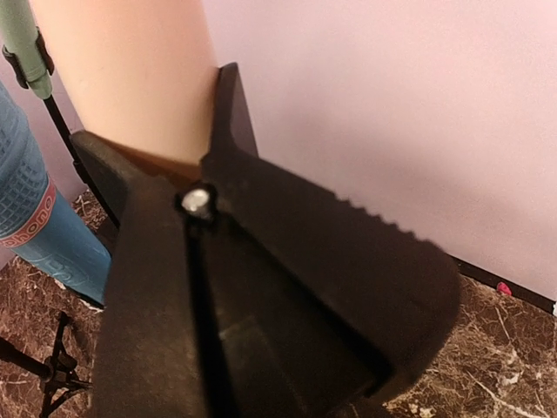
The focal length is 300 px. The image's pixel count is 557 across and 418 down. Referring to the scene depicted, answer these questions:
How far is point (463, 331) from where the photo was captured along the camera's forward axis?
0.26m

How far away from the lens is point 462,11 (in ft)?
0.56

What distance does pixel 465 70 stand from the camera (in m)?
0.20

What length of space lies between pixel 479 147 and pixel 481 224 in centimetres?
9.8

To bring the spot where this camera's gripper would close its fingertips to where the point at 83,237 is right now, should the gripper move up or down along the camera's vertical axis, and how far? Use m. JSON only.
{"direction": "up", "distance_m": 0.039}

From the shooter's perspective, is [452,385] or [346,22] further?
[346,22]

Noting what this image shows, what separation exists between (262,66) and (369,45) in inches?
5.53

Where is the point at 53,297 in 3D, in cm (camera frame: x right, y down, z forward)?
(-32.6, 13.1, 35.2)

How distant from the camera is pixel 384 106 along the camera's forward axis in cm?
27.8

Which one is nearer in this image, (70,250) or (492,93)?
(70,250)

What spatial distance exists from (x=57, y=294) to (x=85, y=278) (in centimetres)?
32.7

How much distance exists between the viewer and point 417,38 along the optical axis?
0.21 m

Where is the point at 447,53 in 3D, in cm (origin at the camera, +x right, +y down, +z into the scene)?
(15.4, -13.5, 20.3)

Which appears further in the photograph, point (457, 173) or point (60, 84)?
point (60, 84)

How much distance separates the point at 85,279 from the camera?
0.13m

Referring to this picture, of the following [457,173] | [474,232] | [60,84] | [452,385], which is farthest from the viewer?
[60,84]

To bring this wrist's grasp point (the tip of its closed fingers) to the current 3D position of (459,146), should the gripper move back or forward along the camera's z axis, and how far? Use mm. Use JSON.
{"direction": "forward", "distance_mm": 157}

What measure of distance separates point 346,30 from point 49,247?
0.954 feet

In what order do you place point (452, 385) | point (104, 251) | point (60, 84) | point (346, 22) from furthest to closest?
point (60, 84) → point (346, 22) → point (104, 251) → point (452, 385)

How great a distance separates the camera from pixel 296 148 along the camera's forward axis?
39.6cm

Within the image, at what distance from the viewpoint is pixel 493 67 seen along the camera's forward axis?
7.20 inches

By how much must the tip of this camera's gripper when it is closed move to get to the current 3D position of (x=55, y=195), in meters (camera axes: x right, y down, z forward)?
(-0.085, -0.058, 0.003)

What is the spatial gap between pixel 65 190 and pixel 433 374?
2.175 feet

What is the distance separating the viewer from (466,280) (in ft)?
0.98

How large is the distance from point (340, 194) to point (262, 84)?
18.0 centimetres

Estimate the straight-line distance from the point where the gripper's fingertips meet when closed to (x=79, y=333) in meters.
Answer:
0.35

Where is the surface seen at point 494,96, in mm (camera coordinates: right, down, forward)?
(197, -100, 197)
